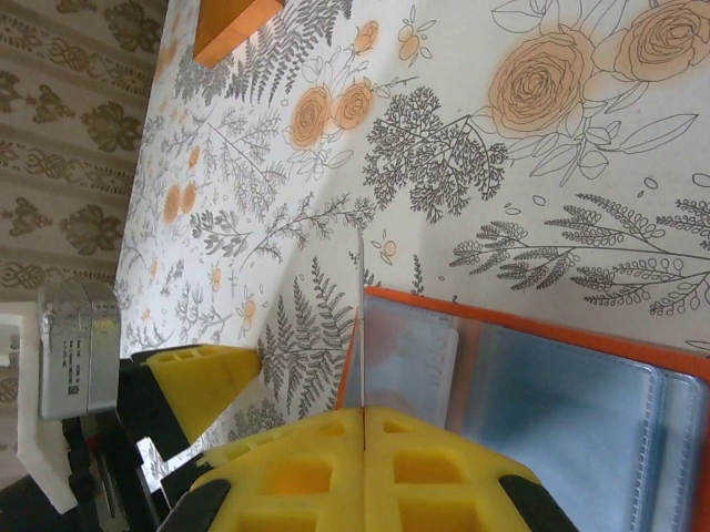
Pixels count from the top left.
If you stretched a string from the point at column 82, row 395 straight to the point at column 574, row 421, how long would it be, in m? Number only.
0.165
If you stretched a string from the point at column 660, row 346 straight to the point at column 259, row 313, how long would it be, in m? Number only.
0.217
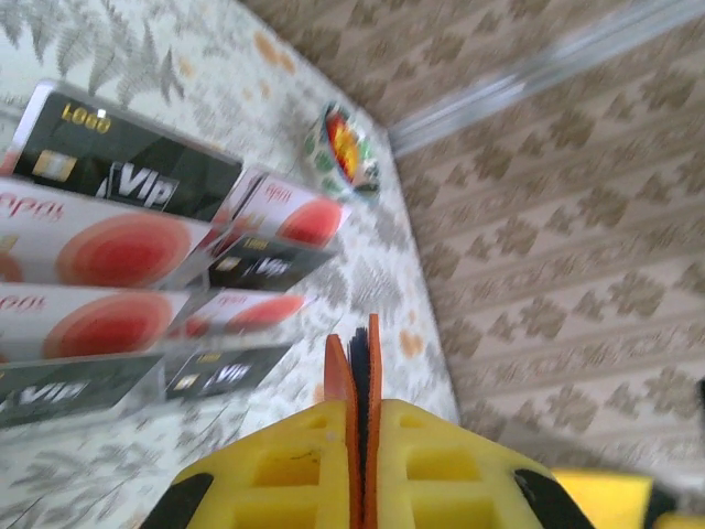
If you stretched a string from the point at column 637, row 508 straight to the point at column 447, row 407, how long would it be, in m? Number only.
0.445
If you stretched a string from the point at column 652, row 478 straight to the point at column 73, row 417, how long would it be, in m? Number only.
0.694
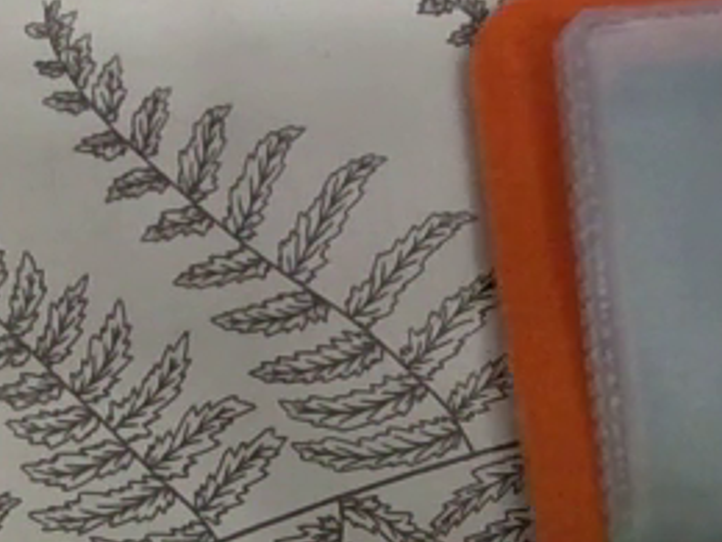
If you stretched a string from the point at column 143, row 354 straight to the point at column 504, row 265, how long would it be, in m? Number only.
0.034
If you stretched a string from the point at column 606, row 434 straight to the point at column 431, row 298, how long would it be, in m? Number only.
0.020
